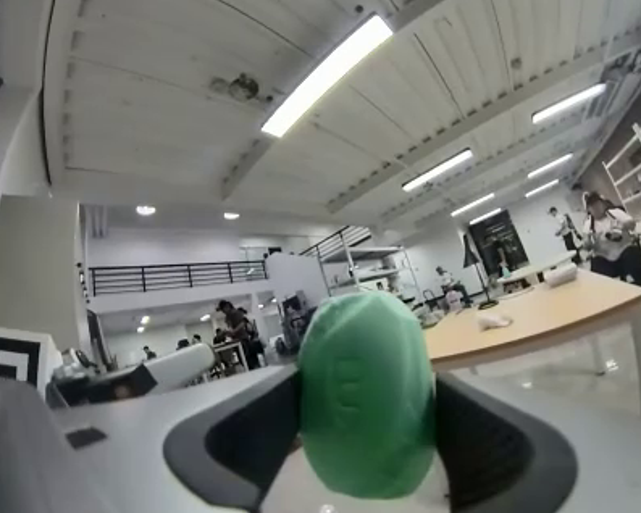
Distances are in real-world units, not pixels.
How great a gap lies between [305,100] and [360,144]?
1499 mm

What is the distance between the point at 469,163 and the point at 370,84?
3.26m

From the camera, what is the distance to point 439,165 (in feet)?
10.47

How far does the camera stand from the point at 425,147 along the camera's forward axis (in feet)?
10.22

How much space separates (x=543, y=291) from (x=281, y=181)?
3.28 m

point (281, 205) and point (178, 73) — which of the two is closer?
point (178, 73)

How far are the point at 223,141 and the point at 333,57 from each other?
4.933 ft

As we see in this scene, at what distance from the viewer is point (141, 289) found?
284.46 inches

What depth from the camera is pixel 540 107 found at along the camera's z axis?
248.5cm

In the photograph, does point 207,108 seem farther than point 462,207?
No

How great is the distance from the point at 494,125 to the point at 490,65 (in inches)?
56.98

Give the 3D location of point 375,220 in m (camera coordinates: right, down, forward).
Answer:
(1.220, -0.820, 5.315)

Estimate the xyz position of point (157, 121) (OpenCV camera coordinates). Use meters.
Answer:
(-1.504, -1.169, 1.872)

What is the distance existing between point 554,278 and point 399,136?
2.65 metres

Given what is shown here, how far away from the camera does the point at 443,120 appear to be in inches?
106.72

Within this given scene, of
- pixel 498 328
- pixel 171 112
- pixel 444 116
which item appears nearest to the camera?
pixel 498 328

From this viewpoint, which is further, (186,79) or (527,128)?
(527,128)

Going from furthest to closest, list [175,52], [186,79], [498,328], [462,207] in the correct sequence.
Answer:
[462,207], [186,79], [175,52], [498,328]

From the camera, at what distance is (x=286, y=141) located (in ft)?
8.65

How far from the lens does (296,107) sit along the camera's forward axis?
5.542 ft

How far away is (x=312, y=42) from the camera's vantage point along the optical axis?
1.52 meters

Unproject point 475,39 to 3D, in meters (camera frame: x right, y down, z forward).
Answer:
(1.363, -2.074, 1.503)

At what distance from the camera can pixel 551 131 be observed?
301.2 centimetres
